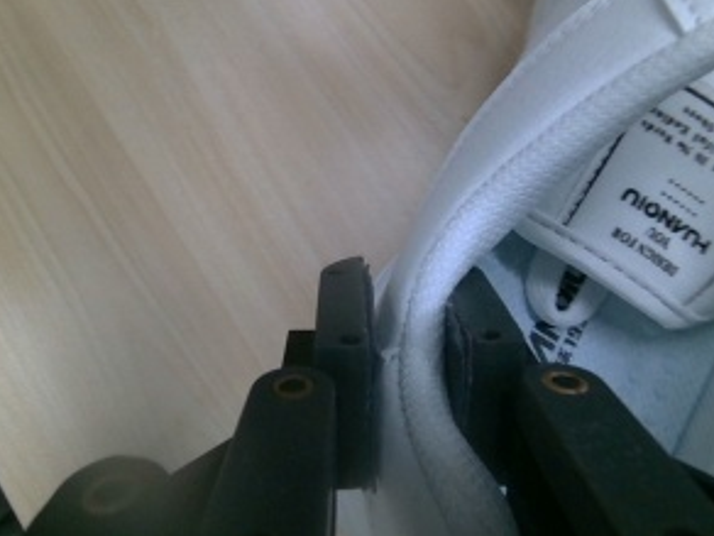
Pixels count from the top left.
Give me the range from the camera to point x=62, y=20. Reply in plain English. About 225 mm.
Looking at this photo, what's the depth of point x=377, y=170? Reply in plain English. 218 mm.
Would you say point x=690, y=197 sits under 360 mm away from the camera? Yep
does point x=272, y=79 exceed 300 mm in distance from the camera Nope
Depth reading at point x=6, y=236? Reply in plain English. Depth: 213 mm.
At what distance from the camera does point x=360, y=182 appear? Reply in plain English. It's 218 mm away.
Is the gap between the camera and point x=57, y=241 smaller than 300 mm? Yep
